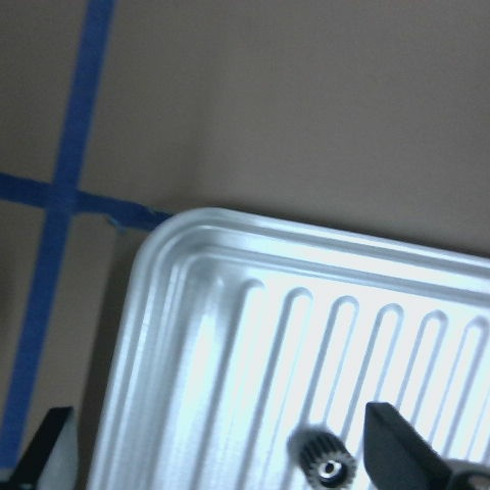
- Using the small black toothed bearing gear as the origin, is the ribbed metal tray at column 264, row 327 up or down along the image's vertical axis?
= up
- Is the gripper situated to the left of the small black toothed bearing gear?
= Yes
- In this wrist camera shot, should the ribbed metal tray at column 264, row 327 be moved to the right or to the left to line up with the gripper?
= left
